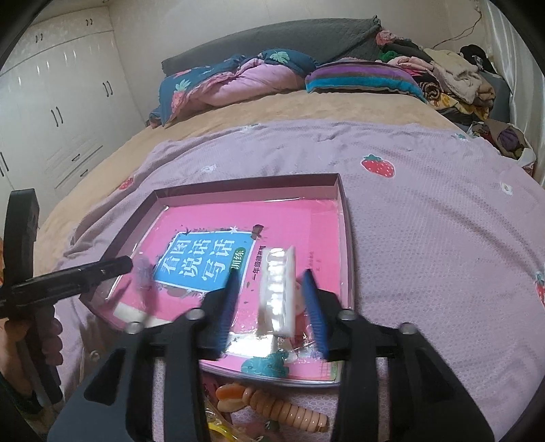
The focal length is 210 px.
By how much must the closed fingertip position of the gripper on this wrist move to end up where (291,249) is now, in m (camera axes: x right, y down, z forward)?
(0.016, -0.015, 0.039)

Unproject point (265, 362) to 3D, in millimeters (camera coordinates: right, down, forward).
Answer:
(-5, 110, 139)

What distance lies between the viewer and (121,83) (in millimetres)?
1684

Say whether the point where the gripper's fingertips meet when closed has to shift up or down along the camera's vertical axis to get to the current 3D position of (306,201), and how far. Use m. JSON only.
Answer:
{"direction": "up", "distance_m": 0.065}

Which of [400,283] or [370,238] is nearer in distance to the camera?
[400,283]

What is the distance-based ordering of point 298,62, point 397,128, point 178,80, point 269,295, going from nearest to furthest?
point 269,295
point 397,128
point 298,62
point 178,80

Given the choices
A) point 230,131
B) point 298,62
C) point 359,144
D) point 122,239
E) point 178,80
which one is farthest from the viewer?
point 178,80

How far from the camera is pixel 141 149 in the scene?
0.833 m

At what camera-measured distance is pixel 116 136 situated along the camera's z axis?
6.074 feet

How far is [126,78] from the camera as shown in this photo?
5.657 ft

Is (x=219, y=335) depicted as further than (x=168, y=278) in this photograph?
No

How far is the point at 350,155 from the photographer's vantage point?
33.4cm

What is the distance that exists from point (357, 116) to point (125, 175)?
30.76 inches

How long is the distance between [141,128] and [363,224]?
9.873 ft

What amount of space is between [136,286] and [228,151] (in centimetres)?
33.1

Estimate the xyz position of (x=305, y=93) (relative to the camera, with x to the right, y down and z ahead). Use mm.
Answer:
(178, -664, 910)

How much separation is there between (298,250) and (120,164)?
952 mm

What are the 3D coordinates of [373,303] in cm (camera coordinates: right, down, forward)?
(8.8, 6.9, 15.3)

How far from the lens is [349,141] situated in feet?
1.226

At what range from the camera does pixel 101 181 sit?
66.6cm

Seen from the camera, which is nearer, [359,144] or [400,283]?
[400,283]

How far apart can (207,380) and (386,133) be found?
51.6 cm

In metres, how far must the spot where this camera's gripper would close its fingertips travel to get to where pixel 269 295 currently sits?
0.023

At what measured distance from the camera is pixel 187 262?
0.755 feet

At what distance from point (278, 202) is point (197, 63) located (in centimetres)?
210.2

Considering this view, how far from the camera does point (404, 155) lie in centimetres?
30.6

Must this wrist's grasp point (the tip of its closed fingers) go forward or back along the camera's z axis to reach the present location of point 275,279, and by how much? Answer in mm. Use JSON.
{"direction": "forward", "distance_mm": 23}
